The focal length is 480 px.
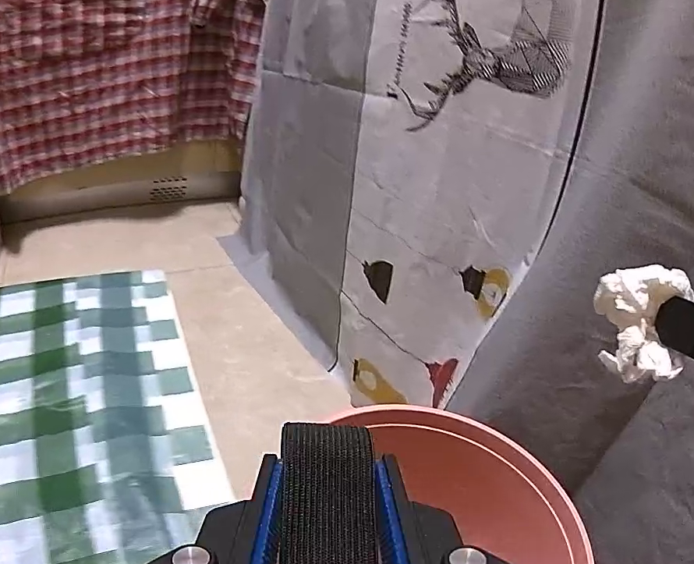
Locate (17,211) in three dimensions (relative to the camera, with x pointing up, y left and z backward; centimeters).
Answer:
(20.9, 83.2, -101.1)

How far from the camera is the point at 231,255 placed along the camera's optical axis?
1076 millimetres

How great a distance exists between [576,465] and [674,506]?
0.101 metres

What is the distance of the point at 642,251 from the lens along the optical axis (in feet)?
0.967

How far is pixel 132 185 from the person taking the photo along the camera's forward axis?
1155 millimetres

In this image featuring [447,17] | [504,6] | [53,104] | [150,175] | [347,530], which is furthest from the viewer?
[150,175]

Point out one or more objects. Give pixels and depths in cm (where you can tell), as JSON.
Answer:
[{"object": "pink basin", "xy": [526, 487], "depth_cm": 34.3}, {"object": "green checked table", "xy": [58, 386], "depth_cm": 27.9}, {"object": "plaid shirt", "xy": [90, 44], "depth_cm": 86.2}, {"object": "black elastic band", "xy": [328, 527]}]

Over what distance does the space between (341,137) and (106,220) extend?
75.3 cm

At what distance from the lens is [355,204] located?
2.182 feet

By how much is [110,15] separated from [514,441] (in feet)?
3.593

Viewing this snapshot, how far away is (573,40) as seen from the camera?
0.343 metres

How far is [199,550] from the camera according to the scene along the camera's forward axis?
7.3 cm

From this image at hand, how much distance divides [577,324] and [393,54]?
0.384 metres

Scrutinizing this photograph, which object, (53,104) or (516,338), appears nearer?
(516,338)

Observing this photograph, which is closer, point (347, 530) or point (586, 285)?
point (347, 530)

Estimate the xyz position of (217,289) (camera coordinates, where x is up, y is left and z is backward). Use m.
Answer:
(-0.011, 0.264, -0.963)

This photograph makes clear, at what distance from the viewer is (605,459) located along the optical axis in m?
0.353

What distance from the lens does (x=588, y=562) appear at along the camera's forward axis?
10.49 inches
